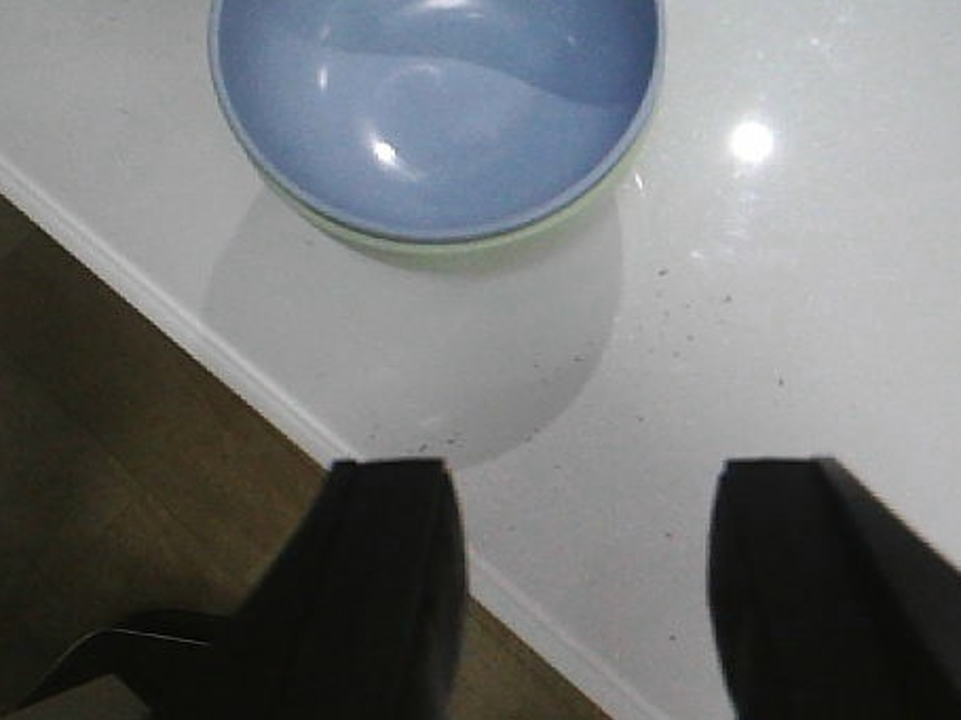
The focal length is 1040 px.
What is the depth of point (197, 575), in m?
1.05
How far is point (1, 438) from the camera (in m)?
1.12
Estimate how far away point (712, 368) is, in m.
0.34
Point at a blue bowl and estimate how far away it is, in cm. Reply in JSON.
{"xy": [438, 9], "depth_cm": 36.8}
